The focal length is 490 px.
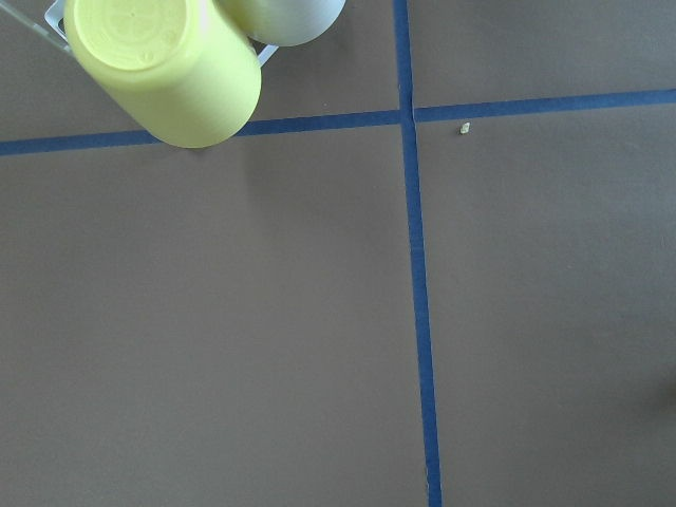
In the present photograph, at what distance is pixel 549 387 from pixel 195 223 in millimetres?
276

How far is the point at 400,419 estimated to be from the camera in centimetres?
35.0

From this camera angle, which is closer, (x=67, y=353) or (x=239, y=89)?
(x=239, y=89)

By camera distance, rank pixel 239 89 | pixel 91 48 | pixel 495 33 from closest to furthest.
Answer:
pixel 91 48, pixel 239 89, pixel 495 33

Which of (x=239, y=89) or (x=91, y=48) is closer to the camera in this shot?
(x=91, y=48)

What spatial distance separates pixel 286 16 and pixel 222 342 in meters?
0.218

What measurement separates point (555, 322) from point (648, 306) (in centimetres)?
6.7

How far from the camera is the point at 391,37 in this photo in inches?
13.48

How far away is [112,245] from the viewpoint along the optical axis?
348 millimetres

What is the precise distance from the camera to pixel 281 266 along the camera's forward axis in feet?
1.141

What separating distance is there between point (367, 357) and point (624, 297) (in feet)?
0.612

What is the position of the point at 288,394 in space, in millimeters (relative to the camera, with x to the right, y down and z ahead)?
(-35, 99, 351)

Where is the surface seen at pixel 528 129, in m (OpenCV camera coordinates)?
(0.133, -0.089, 0.343)

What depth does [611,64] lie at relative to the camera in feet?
1.120

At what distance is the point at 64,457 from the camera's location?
1.160ft

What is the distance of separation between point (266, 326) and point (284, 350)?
0.021 metres

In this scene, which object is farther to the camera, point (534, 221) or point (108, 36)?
point (534, 221)

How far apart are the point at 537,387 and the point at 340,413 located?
0.141m

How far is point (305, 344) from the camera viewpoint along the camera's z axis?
1.147 feet

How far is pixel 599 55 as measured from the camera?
34.1cm

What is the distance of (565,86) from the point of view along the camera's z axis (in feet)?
1.122

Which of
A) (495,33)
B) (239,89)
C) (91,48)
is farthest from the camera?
(495,33)

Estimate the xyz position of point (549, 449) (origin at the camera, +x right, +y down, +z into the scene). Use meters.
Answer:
(0.151, 0.138, 0.350)
